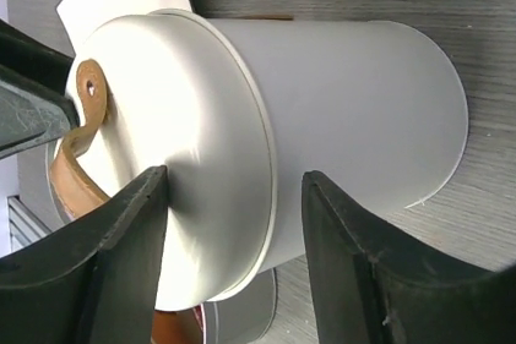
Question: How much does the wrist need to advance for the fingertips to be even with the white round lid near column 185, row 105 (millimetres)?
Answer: 13 millimetres.

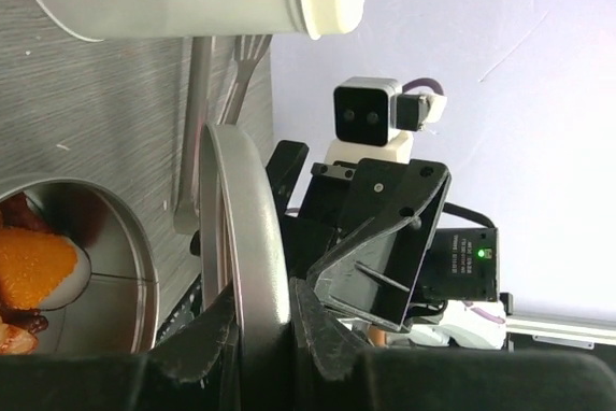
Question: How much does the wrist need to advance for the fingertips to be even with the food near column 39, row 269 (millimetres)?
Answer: 17 millimetres.

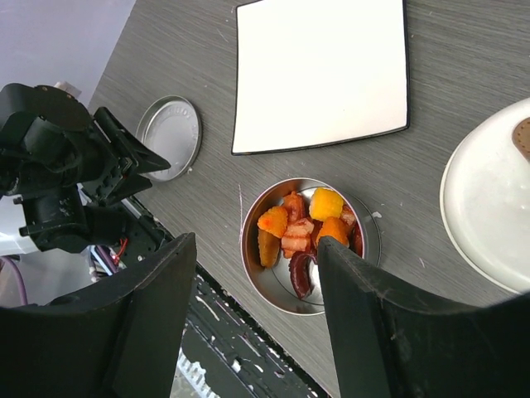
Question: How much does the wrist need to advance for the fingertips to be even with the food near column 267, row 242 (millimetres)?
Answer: 120 millimetres.

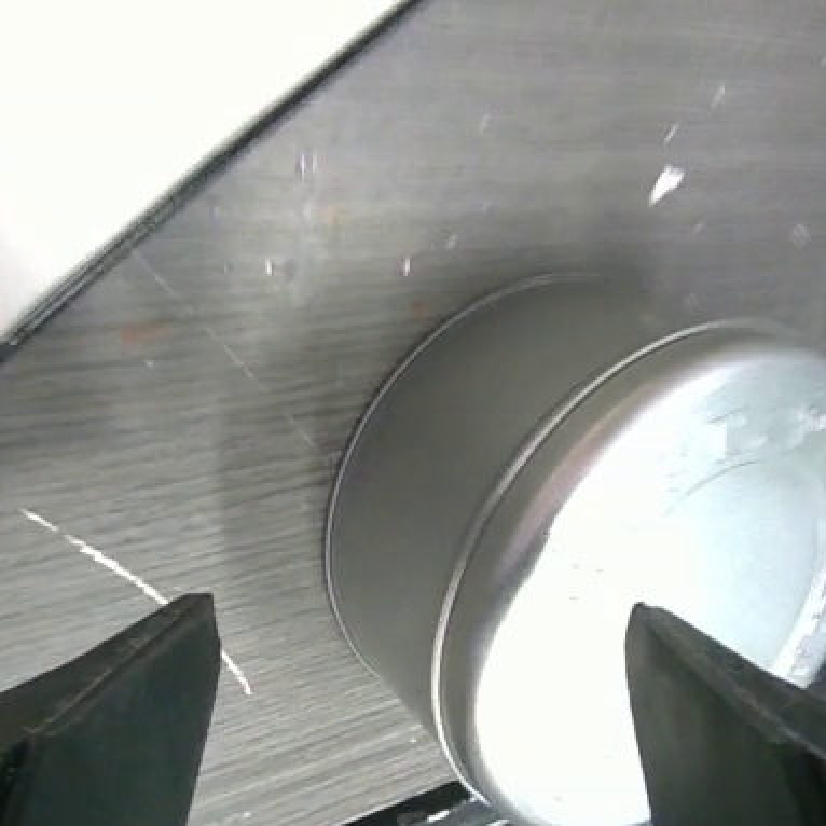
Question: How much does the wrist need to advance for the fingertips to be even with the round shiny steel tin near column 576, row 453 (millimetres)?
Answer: 33 millimetres.

